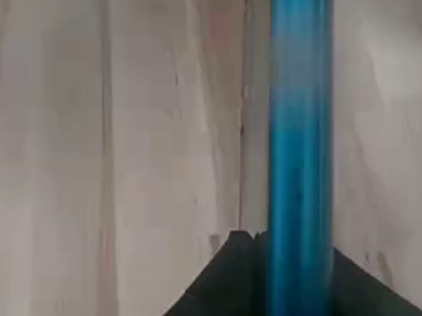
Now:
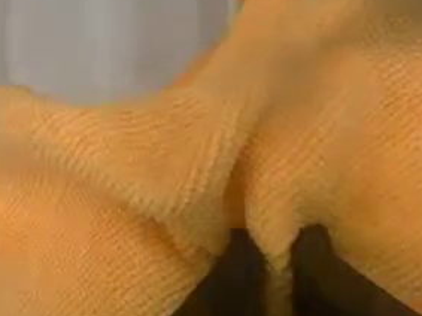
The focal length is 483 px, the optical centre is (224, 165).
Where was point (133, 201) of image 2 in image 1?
out of view
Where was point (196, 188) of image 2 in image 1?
out of view
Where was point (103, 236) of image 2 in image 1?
out of view
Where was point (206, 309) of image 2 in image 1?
on the gripper
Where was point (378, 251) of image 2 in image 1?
out of view
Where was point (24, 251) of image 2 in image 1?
out of view
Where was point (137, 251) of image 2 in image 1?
out of view
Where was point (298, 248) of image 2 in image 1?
on the gripper
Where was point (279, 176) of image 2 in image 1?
out of view
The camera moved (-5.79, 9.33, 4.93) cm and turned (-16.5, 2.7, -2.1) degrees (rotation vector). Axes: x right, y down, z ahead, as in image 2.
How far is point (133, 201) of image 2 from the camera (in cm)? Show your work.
Same point in image 1: out of view, so can't triangulate
Depth by eye ≈ 9.6 cm
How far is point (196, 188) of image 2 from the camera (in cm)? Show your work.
Same point in image 1: out of view, so can't triangulate
Depth by eye ≈ 9.3 cm
